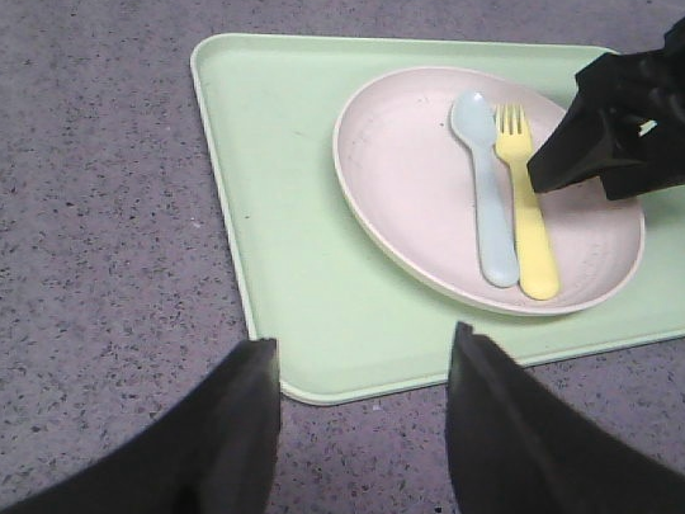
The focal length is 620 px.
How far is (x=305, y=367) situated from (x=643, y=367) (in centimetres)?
19.6

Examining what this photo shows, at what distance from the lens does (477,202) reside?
0.39 m

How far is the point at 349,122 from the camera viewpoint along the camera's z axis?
15.08 inches

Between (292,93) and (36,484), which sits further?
(292,93)

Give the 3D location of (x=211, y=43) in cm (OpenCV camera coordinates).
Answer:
(-8.7, -14.2, 41.3)

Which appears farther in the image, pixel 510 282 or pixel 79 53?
pixel 79 53

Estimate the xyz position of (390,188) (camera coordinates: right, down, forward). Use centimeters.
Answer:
(3.0, -4.3, 38.5)

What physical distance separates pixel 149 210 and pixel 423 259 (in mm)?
154

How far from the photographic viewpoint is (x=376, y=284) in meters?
0.34

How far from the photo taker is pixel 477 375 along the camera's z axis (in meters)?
0.10

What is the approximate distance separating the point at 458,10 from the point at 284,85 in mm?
211

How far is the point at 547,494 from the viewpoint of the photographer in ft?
0.24

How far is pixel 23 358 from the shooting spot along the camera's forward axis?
0.913ft

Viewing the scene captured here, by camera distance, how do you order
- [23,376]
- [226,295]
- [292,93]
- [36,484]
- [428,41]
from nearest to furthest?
[36,484] → [23,376] → [226,295] → [292,93] → [428,41]

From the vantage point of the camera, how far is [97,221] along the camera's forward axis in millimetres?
328

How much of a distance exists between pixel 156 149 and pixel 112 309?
0.357ft

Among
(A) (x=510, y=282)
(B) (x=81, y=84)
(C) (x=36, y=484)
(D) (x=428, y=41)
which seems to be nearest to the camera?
(C) (x=36, y=484)

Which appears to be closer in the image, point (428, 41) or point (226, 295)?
point (226, 295)

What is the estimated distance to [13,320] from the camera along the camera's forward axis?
287 millimetres

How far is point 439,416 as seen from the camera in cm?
30.6

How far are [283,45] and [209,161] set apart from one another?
0.12m

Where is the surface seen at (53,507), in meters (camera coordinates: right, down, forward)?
(-0.030, 0.026, 0.068)

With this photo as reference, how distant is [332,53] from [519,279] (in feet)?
0.71
